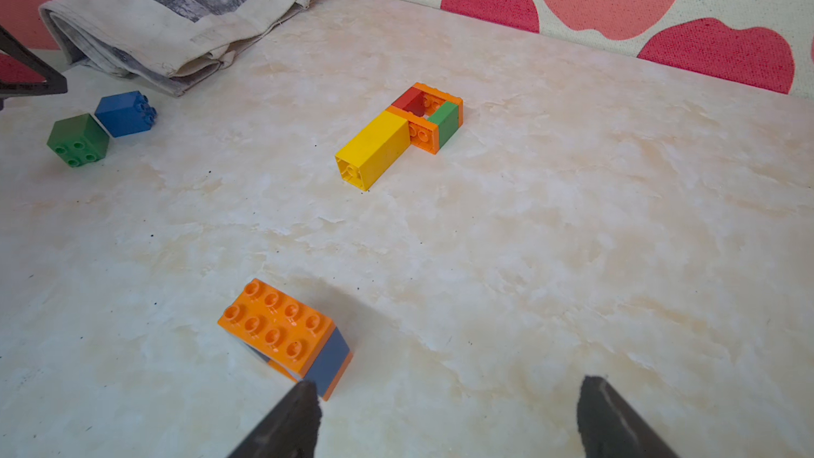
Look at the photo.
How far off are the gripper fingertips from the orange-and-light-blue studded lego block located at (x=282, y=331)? From the fingertips, the distance to the orange-and-light-blue studded lego block located at (x=282, y=331) comes to 0.156 metres.
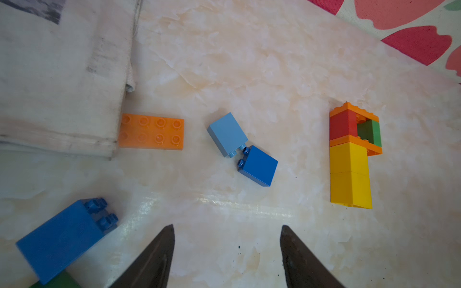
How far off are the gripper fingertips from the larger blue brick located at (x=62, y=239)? From the fingertips, the distance to the larger blue brick located at (x=62, y=239) comes to 0.119 metres.
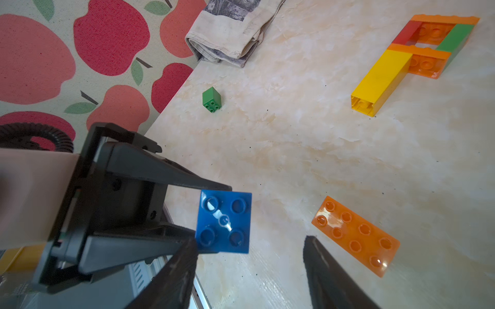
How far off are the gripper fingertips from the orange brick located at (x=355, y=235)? From the fingertips, the distance to the orange brick located at (x=355, y=235) comes to 0.116 metres.
